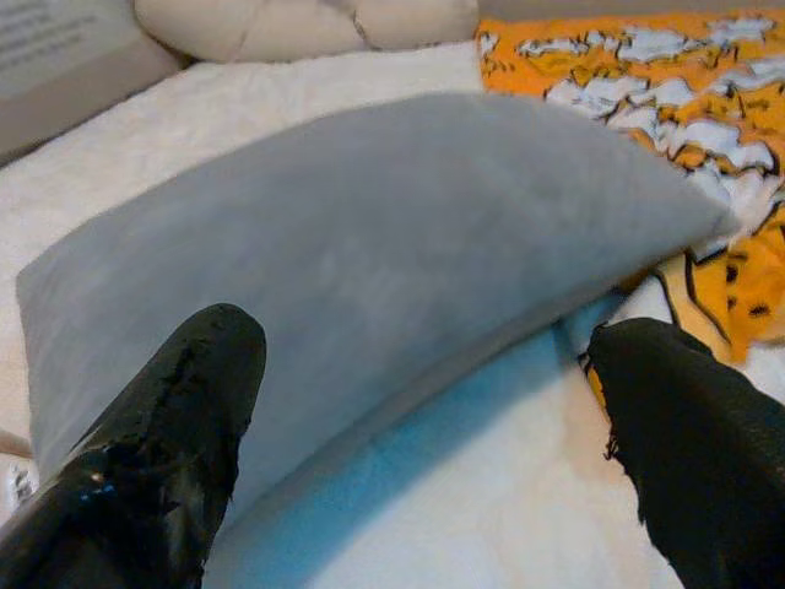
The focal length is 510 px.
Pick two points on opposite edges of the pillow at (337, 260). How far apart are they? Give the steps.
Physical size ≈ 16.7 cm
Endpoints: (263, 138), (423, 400)
Apparent size = √((423 − 263)² + (400 − 138)²) = 307 px
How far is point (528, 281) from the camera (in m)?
0.260
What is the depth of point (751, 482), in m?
0.062
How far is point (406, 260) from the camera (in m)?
0.230
